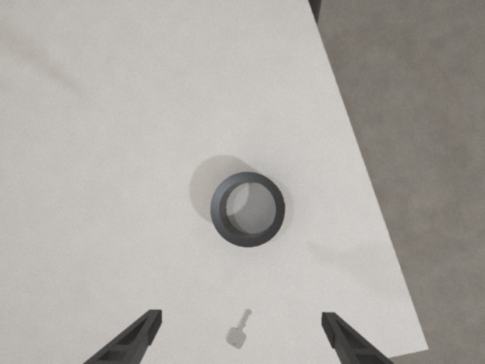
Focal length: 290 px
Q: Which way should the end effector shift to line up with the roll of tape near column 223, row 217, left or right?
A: The roll of tape? left.
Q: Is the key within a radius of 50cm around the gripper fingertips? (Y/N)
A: Y
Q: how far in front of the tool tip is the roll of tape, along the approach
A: 28.0cm forward.
